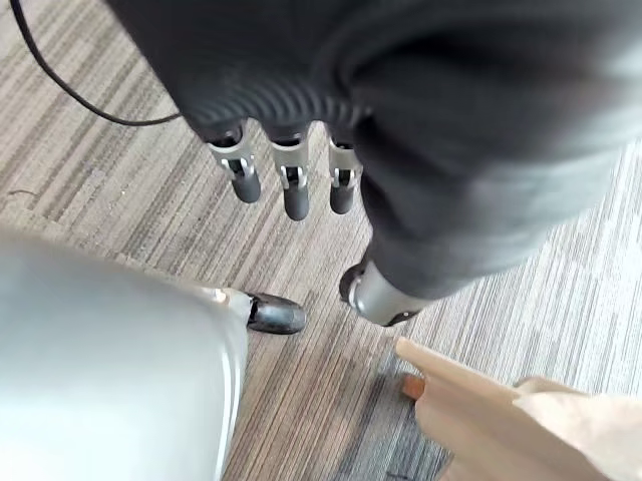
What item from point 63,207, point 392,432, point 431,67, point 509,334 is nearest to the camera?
point 431,67

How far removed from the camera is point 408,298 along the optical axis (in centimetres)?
9.0

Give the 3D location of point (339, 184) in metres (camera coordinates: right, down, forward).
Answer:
(0.005, -0.036, 0.166)

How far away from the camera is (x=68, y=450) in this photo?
11.2 centimetres

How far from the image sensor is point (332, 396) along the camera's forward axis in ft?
1.876

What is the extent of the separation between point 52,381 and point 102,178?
1.653 ft

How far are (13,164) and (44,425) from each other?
0.573m

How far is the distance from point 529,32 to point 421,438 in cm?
72.8

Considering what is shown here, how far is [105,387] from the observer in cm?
13.4

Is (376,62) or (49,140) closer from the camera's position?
(376,62)

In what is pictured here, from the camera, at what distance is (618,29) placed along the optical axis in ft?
0.120

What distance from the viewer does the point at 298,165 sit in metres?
0.156

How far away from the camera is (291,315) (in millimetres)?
547

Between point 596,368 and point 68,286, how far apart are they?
112.3 cm

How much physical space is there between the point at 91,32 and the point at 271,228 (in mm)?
463

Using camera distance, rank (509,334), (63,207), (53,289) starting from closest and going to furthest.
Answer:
(53,289)
(63,207)
(509,334)

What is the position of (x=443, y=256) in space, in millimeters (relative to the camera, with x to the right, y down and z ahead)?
(25, 1, 66)

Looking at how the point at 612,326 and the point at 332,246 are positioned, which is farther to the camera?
the point at 612,326

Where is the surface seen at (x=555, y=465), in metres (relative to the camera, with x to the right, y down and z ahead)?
(0.232, 0.222, 0.311)

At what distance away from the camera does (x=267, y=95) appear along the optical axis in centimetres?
6.4

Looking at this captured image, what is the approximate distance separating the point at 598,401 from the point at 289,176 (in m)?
0.400

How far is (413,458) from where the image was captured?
0.606 meters

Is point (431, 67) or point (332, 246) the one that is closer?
point (431, 67)
